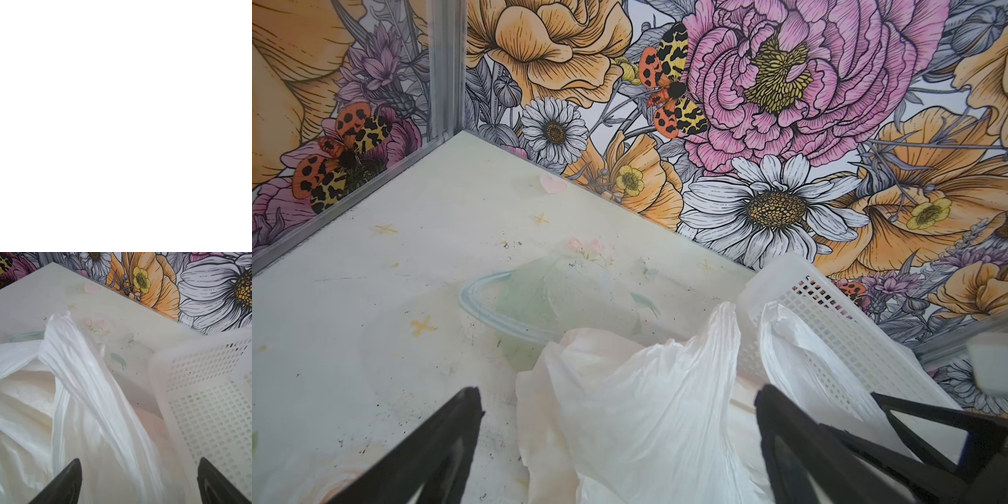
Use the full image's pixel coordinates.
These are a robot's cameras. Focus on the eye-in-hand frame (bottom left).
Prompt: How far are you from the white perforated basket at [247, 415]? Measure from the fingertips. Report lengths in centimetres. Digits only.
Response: 29.1

